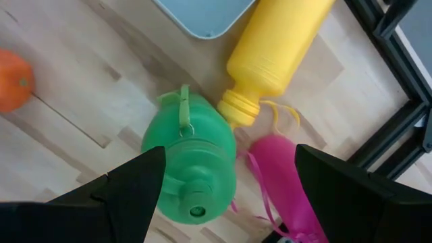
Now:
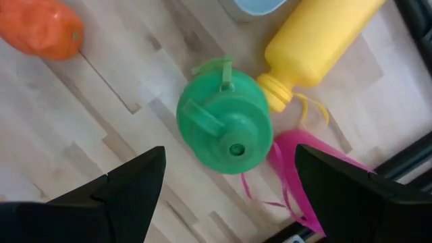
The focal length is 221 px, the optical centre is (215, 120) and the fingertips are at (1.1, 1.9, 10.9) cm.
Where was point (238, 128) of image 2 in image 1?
[198, 186]
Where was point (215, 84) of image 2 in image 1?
[175, 123]
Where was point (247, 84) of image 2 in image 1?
[208, 118]
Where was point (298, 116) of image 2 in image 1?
[271, 122]
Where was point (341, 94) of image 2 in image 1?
[308, 94]
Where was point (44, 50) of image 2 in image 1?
out of view
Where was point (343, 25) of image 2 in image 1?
[297, 34]
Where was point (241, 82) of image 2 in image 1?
[202, 117]
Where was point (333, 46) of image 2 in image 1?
[290, 56]
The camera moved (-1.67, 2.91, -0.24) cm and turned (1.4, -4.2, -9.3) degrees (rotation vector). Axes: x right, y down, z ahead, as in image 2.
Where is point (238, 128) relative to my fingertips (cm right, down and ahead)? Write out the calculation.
In image 1: (198, 186)
Lens distortion: small
Corrected for the turn = (198, 186) rotated by (-1.4, 4.2, 9.3) degrees = (203, 189)
Shift in y = 189 - 128 = 61 px
Pixels from centre = 189 - 120 = 69 px
Depth = (focal length * move down - pixels from centre * move ahead) / shift = (221 * 2.91 - 69 * (-0.24)) / 61 = (643.11 - (-16.56)) / 61 = 659.67 / 61 = 10.8 cm
Right of the camera = (x - centre x) * depth / focal length = (238 - 215) * 10.8 / 221 = 1.1 cm
Down from the camera = (y - centre y) * depth / focal length = (128 - 120) * 10.8 / 221 = 0.4 cm
From the fingertips = (right, down, depth) - fingertips = (1.1, 0.4, 10.8) - (1.1, 1.9, 10.9) = (0.0, -1.5, -0.1) cm
Would closing now pinch that exact spot? maybe
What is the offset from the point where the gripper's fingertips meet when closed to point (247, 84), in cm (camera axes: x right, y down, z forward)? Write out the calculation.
In image 1: (208, 118)
Lens distortion: small
Corrected for the turn = (208, 118) rotated by (-1.4, 4.2, 9.3) degrees = (224, 124)
Shift in y = 124 - 84 = 40 px
Pixels from centre = 124 - 120 = 4 px
Depth = (focal length * move down - pixels from centre * move ahead) / shift = (221 * 2.91 - 4 * (-0.24)) / 40 = (643.11 - (-0.96)) / 40 = 644.07 / 40 = 16.1 cm
Right of the camera = (x - centre x) * depth / focal length = (247 - 215) * 16.1 / 221 = 2.3 cm
Down from the camera = (y - centre y) * depth / focal length = (84 - 120) * 16.1 / 221 = -2.6 cm
From the fingertips = (right, down, depth) - fingertips = (2.3, -2.6, 16.1) - (1.1, 1.9, 10.9) = (1.2, -4.5, 5.2) cm
Would closing now pinch that exact spot? no
